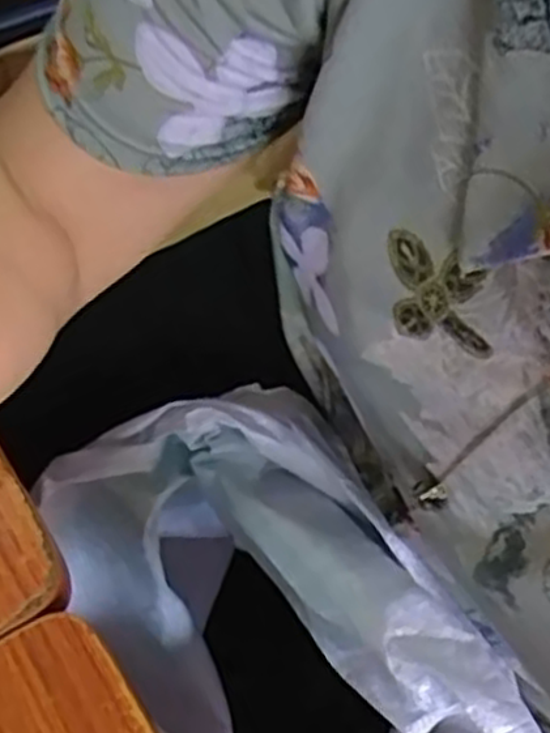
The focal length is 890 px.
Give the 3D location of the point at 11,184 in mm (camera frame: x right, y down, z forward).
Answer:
(-96, -64, 326)

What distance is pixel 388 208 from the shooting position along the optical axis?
0.897 feet

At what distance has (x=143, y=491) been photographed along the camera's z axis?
16.76 inches

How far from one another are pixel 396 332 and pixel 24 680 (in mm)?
176

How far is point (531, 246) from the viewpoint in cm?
22.3

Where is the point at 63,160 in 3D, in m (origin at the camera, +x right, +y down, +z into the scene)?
(-0.077, -0.073, 0.329)

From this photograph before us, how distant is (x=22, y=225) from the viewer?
32.3cm

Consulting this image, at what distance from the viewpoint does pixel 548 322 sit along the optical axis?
0.756ft

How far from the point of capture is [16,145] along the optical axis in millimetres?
333

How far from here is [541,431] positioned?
25.3 centimetres

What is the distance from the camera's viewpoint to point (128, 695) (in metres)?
0.298

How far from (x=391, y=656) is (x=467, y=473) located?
4.94 inches

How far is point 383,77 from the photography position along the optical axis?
255 millimetres

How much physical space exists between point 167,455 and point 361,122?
21.2 cm

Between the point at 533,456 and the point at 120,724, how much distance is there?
164 mm

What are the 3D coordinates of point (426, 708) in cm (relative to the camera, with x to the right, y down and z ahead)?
(6.7, 15.1, 38.1)

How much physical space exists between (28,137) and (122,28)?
0.069 m

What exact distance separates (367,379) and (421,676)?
0.146 metres
